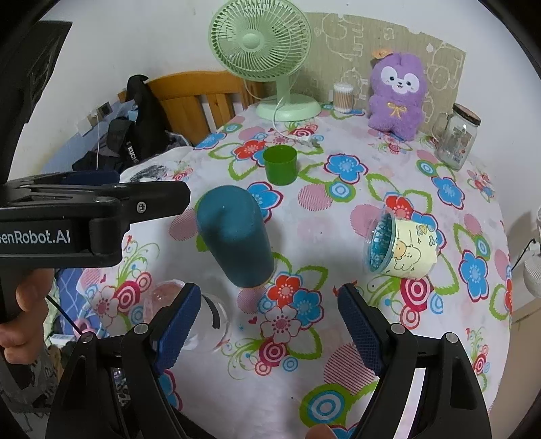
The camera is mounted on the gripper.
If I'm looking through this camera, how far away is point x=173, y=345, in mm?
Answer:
Approximately 74 mm
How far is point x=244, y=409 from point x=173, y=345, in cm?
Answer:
Approximately 15 cm
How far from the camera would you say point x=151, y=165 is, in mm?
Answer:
Approximately 572 mm
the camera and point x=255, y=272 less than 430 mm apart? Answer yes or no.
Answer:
Yes
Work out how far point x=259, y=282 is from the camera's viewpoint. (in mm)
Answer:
Approximately 222 mm
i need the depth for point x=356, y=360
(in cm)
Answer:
Approximately 17 cm
